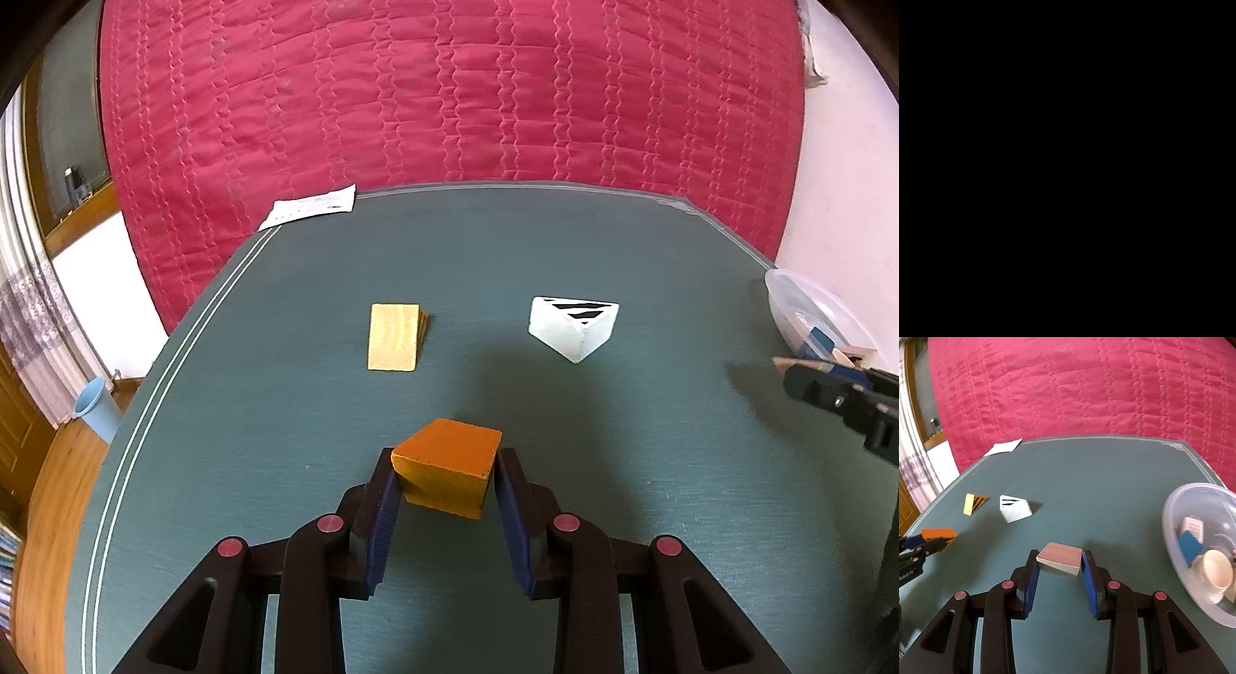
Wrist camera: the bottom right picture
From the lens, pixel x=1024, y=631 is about 114 mm away.
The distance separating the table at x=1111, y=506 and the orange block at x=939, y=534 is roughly 265 mm.
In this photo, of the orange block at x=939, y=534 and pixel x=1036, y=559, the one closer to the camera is pixel x=1036, y=559.
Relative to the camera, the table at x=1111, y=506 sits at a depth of 238 mm.
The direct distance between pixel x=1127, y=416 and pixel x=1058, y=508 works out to 463 mm.
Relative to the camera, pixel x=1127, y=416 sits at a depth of 484 mm.
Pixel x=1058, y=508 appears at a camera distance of 251 mm.
